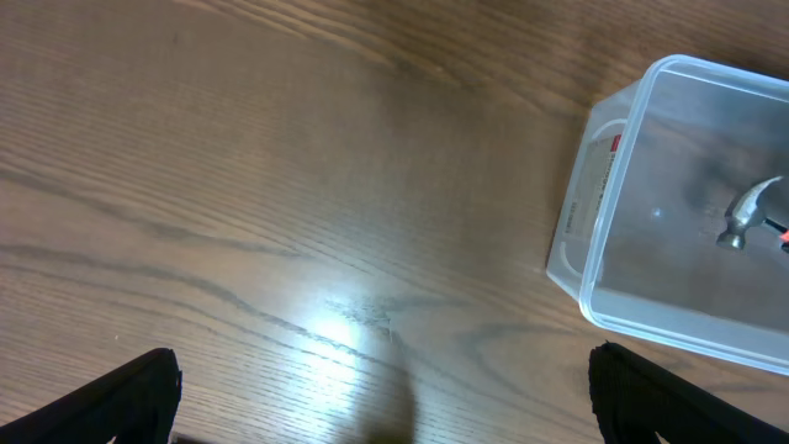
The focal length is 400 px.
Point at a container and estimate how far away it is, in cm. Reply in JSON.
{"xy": [686, 139], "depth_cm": 35.3}
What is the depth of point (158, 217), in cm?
35.4
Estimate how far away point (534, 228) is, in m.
0.360
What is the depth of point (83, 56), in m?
0.340
